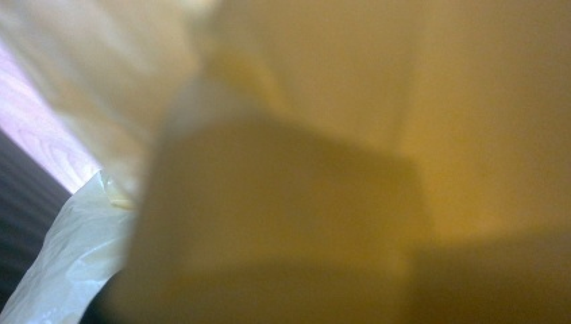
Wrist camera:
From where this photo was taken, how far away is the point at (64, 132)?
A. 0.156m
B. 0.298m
B
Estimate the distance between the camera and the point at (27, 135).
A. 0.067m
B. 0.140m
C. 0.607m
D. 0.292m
D
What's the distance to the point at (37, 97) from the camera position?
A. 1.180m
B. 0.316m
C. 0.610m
B
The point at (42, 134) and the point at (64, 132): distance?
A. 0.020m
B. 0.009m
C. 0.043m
A
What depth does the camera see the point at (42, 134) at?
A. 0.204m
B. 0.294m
B
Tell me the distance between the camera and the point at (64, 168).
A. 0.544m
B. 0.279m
B
